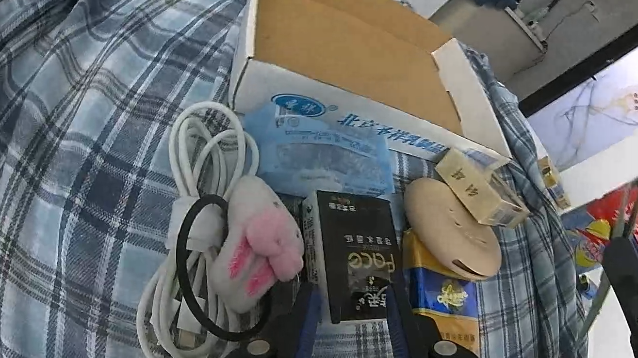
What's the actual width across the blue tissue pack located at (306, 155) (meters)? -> I'd estimate 0.038 m.
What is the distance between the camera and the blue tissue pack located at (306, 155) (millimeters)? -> 136 mm or so.
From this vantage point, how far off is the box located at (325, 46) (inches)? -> 8.6 in.
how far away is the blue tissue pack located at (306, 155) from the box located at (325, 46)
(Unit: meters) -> Roughly 0.140 m in a straight line.
